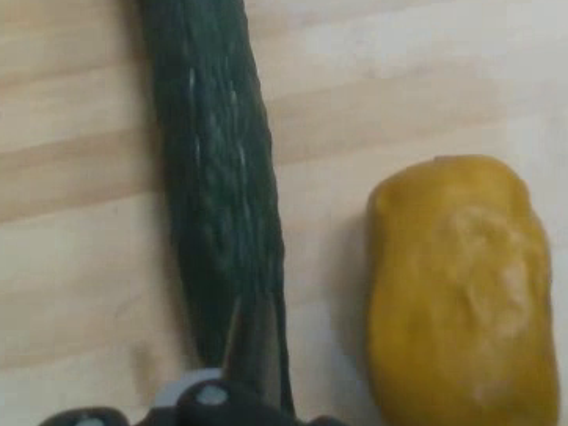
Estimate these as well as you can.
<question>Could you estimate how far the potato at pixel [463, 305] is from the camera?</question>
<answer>10.5 in.</answer>
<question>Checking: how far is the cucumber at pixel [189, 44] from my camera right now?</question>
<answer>11.8 in.</answer>
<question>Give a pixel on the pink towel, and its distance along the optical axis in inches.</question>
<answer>I can't find the pink towel in this picture.</answer>
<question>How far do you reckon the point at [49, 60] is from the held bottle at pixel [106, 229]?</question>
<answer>I don't see the held bottle anywhere in the frame.</answer>
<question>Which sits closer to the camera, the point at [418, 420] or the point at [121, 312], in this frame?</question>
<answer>The point at [418, 420].</answer>
